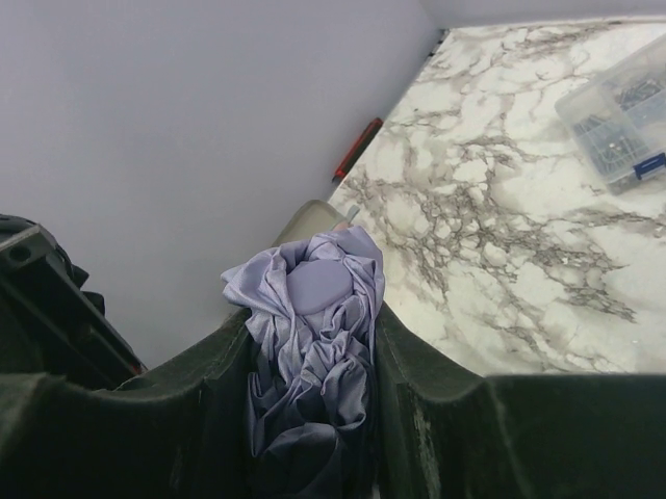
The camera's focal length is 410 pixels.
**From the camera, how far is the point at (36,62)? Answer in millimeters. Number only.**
579

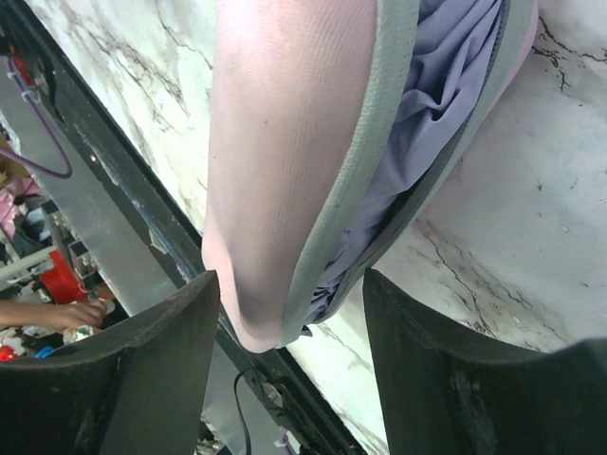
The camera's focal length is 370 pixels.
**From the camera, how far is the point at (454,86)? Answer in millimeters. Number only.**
88

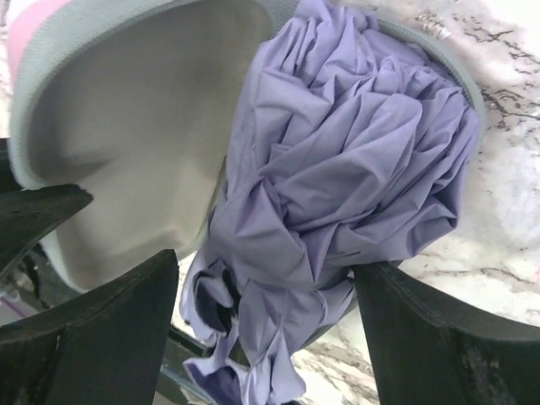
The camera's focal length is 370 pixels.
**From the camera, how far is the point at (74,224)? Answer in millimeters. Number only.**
156

